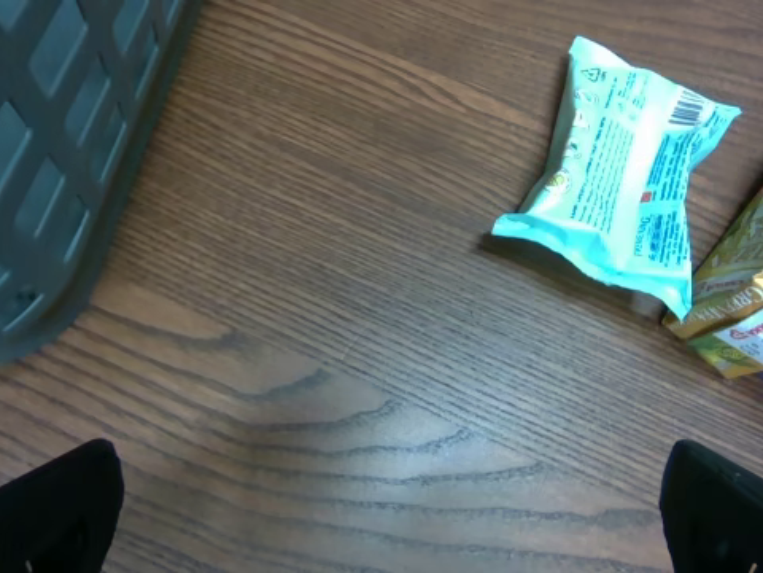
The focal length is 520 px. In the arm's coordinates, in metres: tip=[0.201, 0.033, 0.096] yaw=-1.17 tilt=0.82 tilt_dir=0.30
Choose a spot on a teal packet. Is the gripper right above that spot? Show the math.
Teal packet: at (641, 128)
Spot straight below the gripper: (347, 476)
Offset right in the image ~ 0.126 m
Offset up in the image ~ 0.150 m
Image right, in the arm's axes = (cos(yaw), sin(yaw)) = (cos(-1.17), sin(-1.17)) = (0.390, -0.921)
Image up, in the arm's axes = (-sin(yaw), cos(yaw)) = (0.921, 0.390)
Move = offset right * image right + offset up * image up = 0.126 * (0.390, -0.921) + 0.150 * (0.921, 0.390) = (0.187, -0.058) m
New position = tip + move = (0.201, 0.033) + (0.187, -0.058) = (0.388, -0.025) m
Distance to move = sqrt(0.187**2 + (-0.058)**2) = 0.196 m
Lined up (within 0.02 m)? 0.196 >= 0.02, so no
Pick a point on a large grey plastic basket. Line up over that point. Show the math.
Large grey plastic basket: at (23, 81)
Spot straight below the gripper: (347, 476)
Offset right in the image ~ -0.086 m
Offset up in the image ~ 0.086 m
Image right, in the arm's axes = (cos(yaw), sin(yaw)) = (cos(-1.17), sin(-1.17)) = (0.390, -0.921)
Image up, in the arm's axes = (-sin(yaw), cos(yaw)) = (0.921, 0.390)
Move = offset right * image right + offset up * image up = -0.086 * (0.390, -0.921) + 0.086 * (0.921, 0.390) = (0.046, 0.113) m
New position = tip + move = (0.201, 0.033) + (0.046, 0.113) = (0.247, 0.146) m
Distance to move = sqrt(0.046**2 + 0.113**2) = 0.122 m
Already lined up (within 0.02 m)? 0.122 >= 0.02, so no
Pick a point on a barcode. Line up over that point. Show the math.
Barcode: at (690, 104)
Spot straight below the gripper: (347, 476)
Offset right in the image ~ 0.152 m
Offset up in the image ~ 0.165 m
Image right, in the arm's axes = (cos(yaw), sin(yaw)) = (cos(-1.17), sin(-1.17)) = (0.390, -0.921)
Image up, in the arm's axes = (-sin(yaw), cos(yaw)) = (0.921, 0.390)
Move = offset right * image right + offset up * image up = 0.152 * (0.390, -0.921) + 0.165 * (0.921, 0.390) = (0.211, -0.076) m
New position = tip + move = (0.201, 0.033) + (0.211, -0.076) = (0.412, -0.043) m
Distance to move = sqrt(0.211**2 + (-0.076)**2) = 0.224 m
Already lined up (within 0.02 m)? 0.224 >= 0.02, so no
